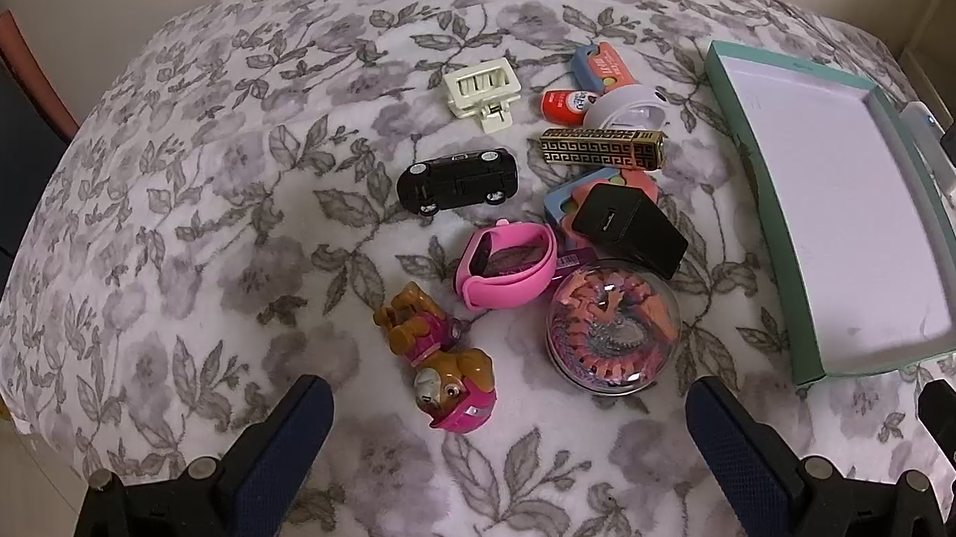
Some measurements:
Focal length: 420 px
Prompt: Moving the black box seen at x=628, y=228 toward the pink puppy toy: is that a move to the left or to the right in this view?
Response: left

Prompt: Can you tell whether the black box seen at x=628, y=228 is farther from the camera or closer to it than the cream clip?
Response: closer

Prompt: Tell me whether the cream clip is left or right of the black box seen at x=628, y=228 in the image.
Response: left

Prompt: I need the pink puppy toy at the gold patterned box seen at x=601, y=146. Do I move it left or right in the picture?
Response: right

